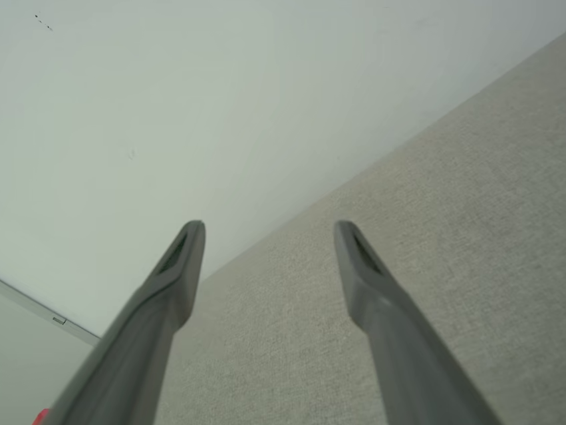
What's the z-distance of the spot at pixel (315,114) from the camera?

I'd say 23.6 inches.

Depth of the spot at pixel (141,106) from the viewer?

Roughly 24.0 inches from the viewpoint.

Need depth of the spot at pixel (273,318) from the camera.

Roughly 13.7 inches from the viewpoint.

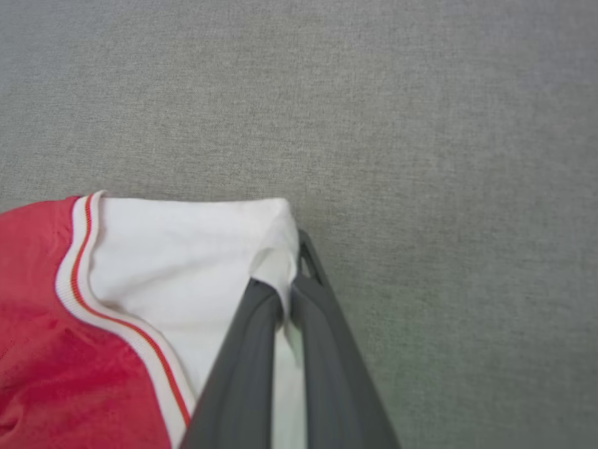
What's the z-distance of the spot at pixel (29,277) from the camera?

I'd say 5.7 inches.

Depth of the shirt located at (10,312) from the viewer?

Roughly 5.7 inches from the viewpoint.

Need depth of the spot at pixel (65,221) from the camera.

Roughly 6.0 inches from the viewpoint.

